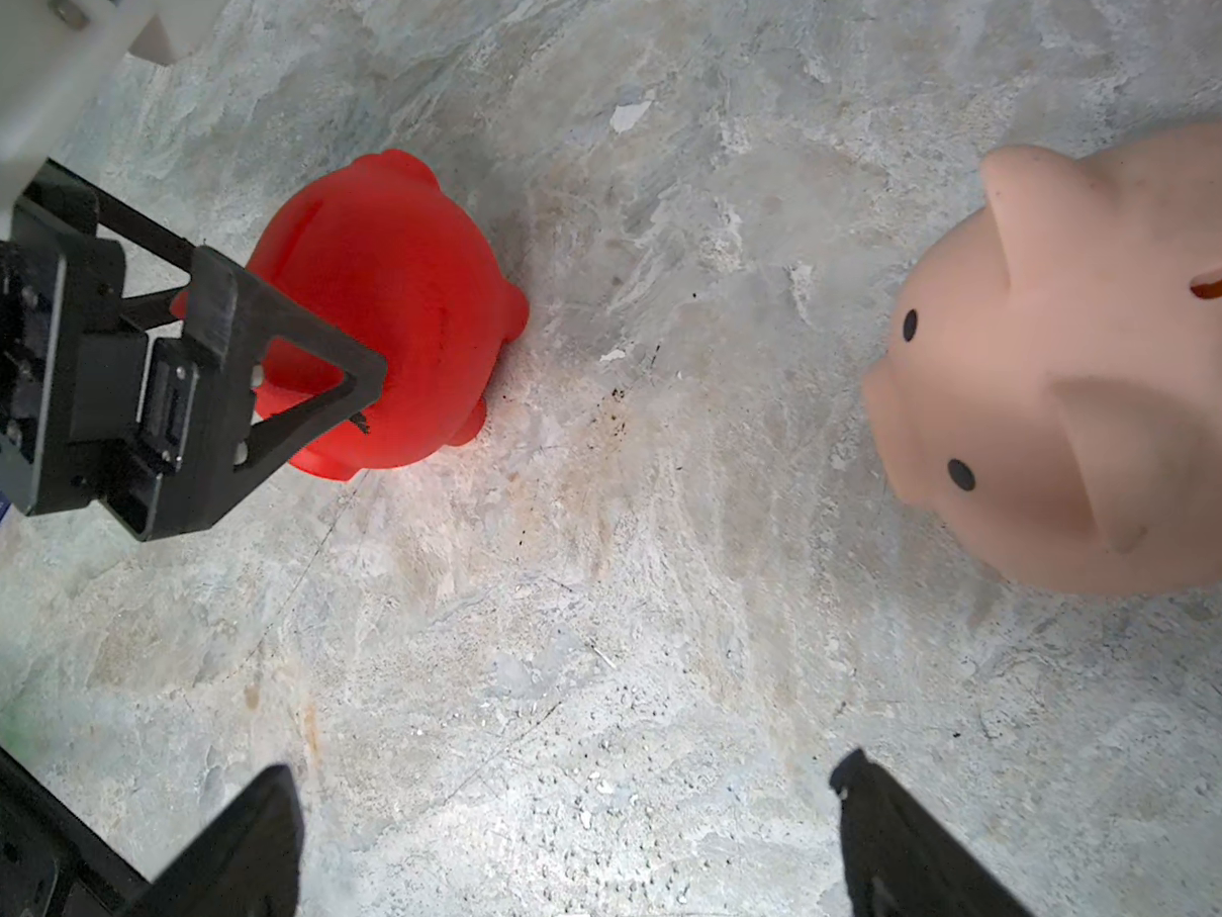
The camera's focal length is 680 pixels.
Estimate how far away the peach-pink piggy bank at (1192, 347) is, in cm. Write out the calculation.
Actual span ≈ 9.2 cm
Edge pixels: (1166, 131), (1220, 580)
Span in pixels = sqrt((1220 - 1166)^2 + (580 - 131)^2) = 452 px
Depth = focal length * actual span / span in pixels = 680 * 9.2 / 452 = 13.8 cm
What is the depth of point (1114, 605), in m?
0.21
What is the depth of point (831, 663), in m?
0.23
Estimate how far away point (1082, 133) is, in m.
0.24
